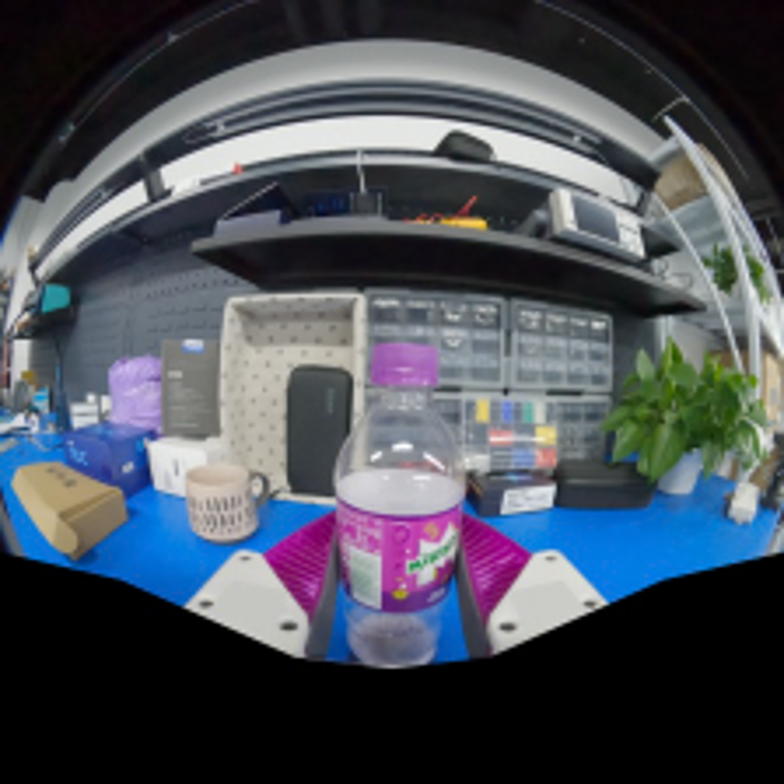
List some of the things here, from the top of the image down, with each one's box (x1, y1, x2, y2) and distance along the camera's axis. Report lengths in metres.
1. polka dot fabric bin: [220, 294, 368, 490]; 0.543 m
2. dark gray box: [161, 340, 220, 438]; 0.502 m
3. black case: [287, 368, 354, 497]; 0.469 m
4. white box: [147, 438, 231, 497]; 0.419 m
5. black case: [553, 462, 654, 511]; 0.427 m
6. beige mug: [186, 466, 270, 542]; 0.305 m

